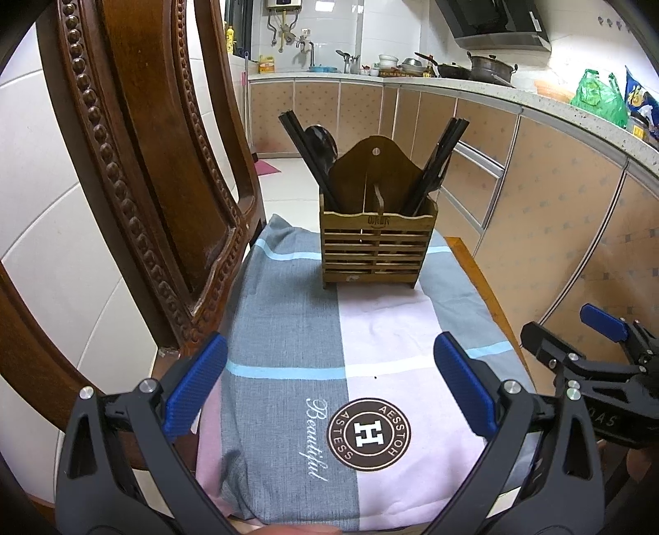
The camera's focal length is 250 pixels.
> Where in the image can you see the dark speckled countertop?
not in the image
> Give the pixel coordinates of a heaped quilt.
no heaped quilt visible
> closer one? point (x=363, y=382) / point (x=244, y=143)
point (x=363, y=382)
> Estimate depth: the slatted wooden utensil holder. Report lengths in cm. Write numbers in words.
thirty-two centimetres
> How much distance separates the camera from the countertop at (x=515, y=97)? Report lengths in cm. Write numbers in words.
forty-eight centimetres
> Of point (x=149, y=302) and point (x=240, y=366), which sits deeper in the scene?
point (x=240, y=366)
